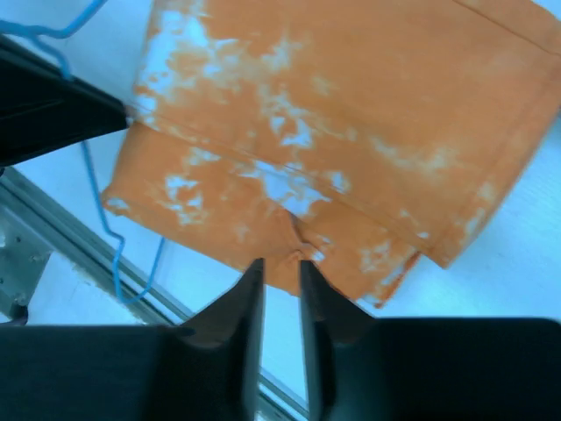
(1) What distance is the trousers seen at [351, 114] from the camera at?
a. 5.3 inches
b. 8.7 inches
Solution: b. 8.7 inches
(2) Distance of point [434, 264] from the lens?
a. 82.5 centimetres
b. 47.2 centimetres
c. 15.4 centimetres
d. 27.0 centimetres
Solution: d. 27.0 centimetres
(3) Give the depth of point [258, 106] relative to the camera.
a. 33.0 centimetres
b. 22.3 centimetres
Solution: b. 22.3 centimetres
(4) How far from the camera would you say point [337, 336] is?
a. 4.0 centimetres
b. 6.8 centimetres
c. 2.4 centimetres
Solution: a. 4.0 centimetres
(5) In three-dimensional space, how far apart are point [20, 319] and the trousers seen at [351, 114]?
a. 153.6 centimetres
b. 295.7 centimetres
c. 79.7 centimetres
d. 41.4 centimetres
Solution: d. 41.4 centimetres
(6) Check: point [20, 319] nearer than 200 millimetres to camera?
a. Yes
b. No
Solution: b. No
